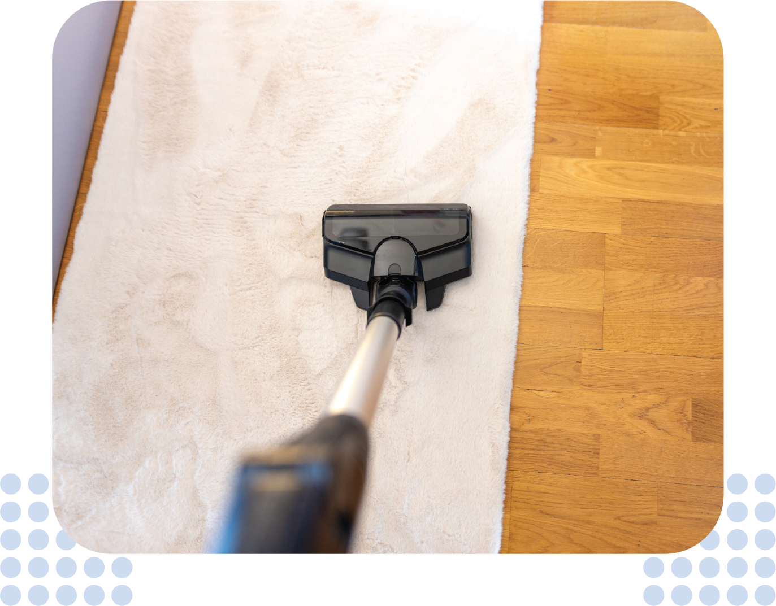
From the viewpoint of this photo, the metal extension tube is 0.745 m away.
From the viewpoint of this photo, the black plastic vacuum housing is 1.061 m away.
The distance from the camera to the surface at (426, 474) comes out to 1.086 m.
